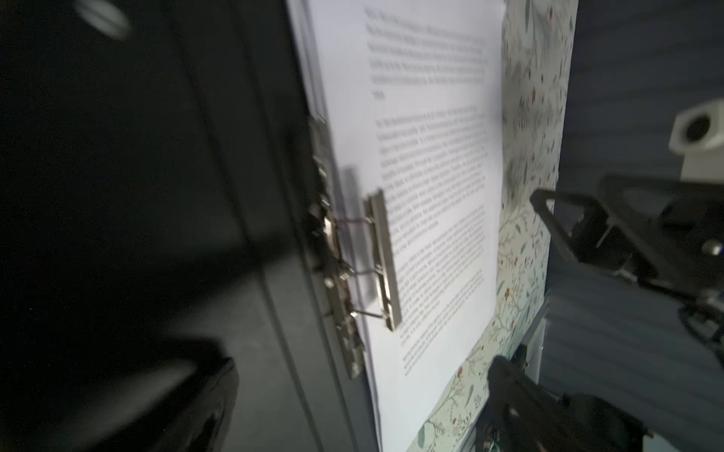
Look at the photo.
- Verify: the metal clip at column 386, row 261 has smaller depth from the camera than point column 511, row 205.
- Yes
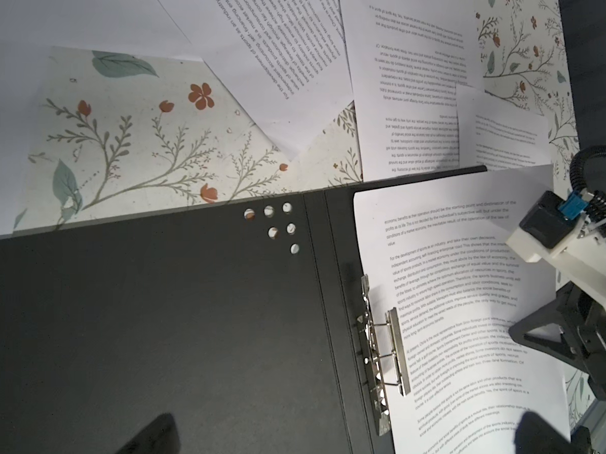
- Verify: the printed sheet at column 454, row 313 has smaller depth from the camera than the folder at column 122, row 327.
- No
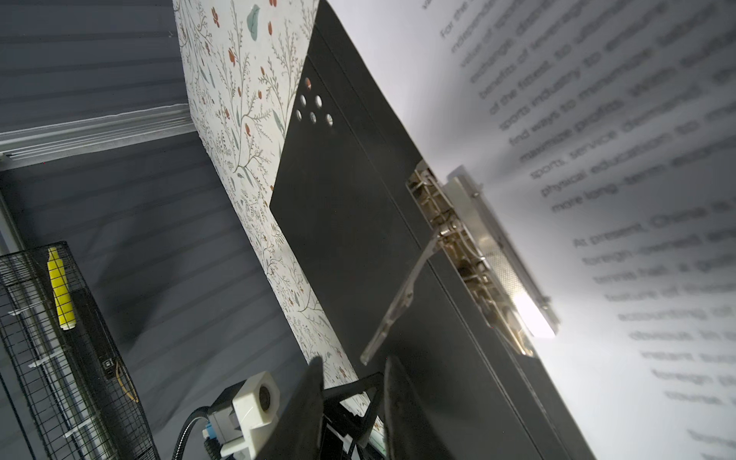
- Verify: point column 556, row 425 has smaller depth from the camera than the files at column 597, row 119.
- No
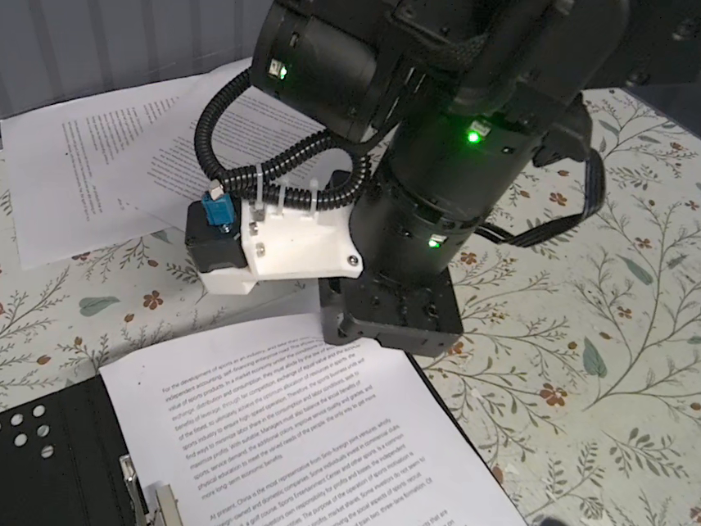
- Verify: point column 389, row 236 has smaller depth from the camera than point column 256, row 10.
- Yes
